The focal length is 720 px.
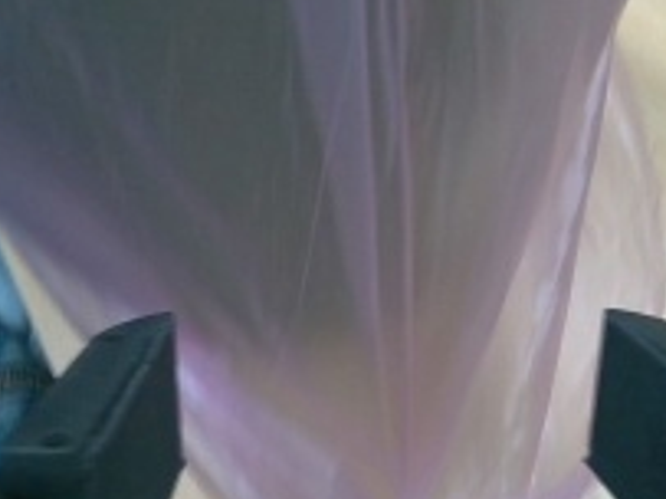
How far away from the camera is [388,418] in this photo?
0.208 m

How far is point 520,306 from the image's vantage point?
0.233 metres

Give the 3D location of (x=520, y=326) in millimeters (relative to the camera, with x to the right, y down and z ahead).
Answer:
(60, 25, 229)

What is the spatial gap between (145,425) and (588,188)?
222mm

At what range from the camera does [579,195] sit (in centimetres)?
25.9

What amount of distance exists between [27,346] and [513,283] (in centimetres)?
18.6

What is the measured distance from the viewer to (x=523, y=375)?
0.219 m

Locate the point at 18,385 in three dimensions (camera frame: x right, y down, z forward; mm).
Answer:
(-114, 50, 254)

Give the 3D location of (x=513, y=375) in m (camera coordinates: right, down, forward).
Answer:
(0.056, 0.039, 0.219)

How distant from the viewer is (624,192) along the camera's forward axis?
10.65 inches

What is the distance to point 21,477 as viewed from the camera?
0.064m

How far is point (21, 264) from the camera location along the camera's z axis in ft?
0.850

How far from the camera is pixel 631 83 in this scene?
0.998ft

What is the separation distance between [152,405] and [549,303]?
0.575ft

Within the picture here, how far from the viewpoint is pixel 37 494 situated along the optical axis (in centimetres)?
6.4

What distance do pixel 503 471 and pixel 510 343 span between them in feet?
0.137
